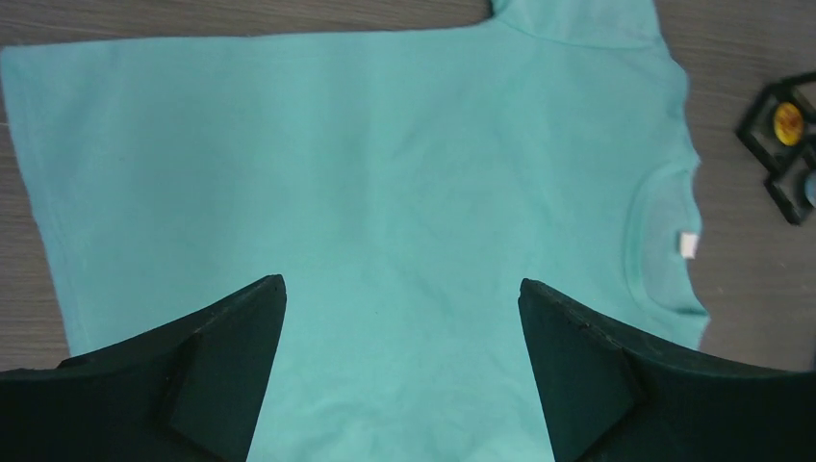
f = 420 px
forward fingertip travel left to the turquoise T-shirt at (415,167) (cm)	18.8
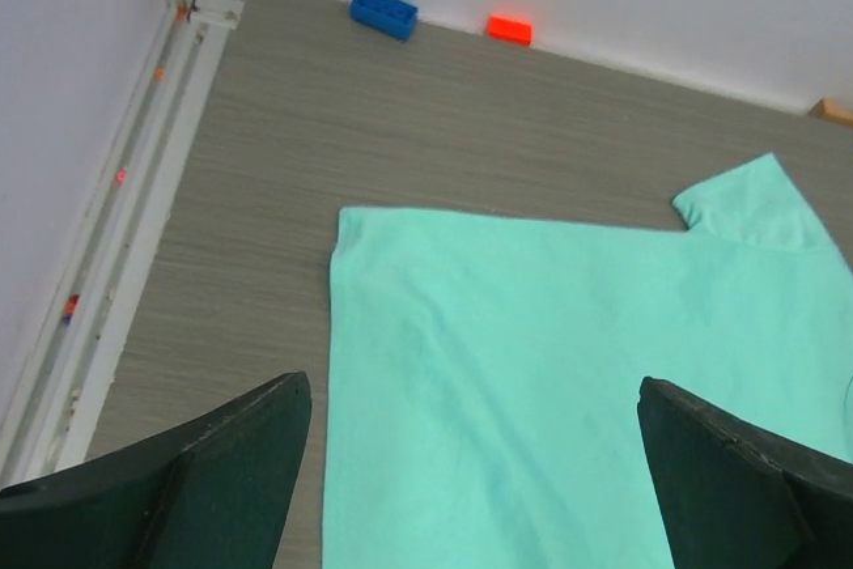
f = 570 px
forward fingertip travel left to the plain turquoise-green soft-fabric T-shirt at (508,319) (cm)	24.4
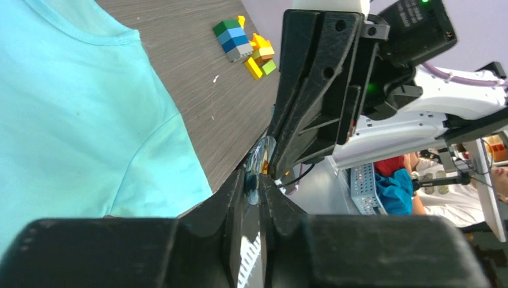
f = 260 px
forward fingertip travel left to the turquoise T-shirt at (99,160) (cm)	9.2
